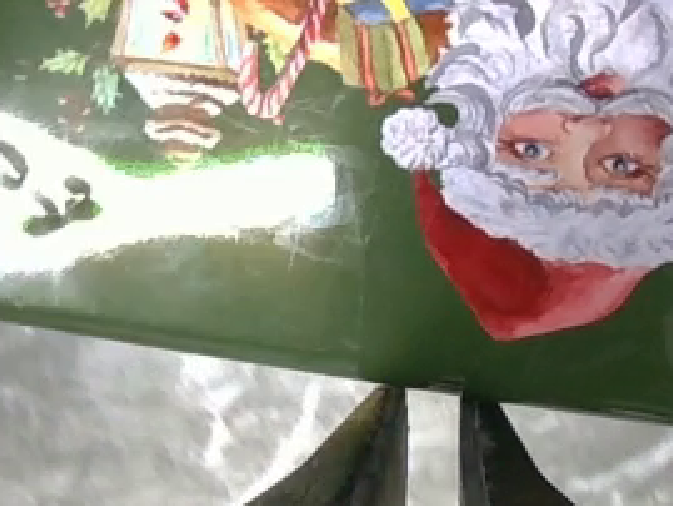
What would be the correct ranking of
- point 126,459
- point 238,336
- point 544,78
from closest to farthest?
point 544,78
point 238,336
point 126,459

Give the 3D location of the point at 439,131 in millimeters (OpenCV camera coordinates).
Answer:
(12, -14, 110)

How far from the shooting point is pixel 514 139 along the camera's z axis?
10.9cm

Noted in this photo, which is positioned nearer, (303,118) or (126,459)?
(303,118)

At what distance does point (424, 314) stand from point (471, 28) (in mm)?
35

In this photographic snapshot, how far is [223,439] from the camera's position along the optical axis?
0.685 ft

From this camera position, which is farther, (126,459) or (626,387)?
(126,459)

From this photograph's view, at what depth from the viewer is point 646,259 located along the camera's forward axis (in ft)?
0.367

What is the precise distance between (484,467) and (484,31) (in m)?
0.047

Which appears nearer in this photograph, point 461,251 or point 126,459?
point 461,251

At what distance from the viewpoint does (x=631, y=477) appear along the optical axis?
0.633 feet

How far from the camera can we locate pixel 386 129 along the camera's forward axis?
111mm

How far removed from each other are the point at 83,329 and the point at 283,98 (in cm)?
4.2

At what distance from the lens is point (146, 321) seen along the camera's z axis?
0.127 m

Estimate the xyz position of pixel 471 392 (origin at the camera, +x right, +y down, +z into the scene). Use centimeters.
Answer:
(1.7, 1.8, 12.5)

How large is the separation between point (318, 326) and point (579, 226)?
0.113 ft

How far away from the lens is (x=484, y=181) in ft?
0.366

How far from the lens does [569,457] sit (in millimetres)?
194

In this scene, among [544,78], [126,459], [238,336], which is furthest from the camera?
[126,459]

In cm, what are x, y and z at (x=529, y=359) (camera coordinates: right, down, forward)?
(2.4, 1.3, 12.1)

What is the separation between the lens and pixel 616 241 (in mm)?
112

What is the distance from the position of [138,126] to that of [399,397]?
0.053m

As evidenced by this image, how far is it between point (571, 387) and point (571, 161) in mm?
30
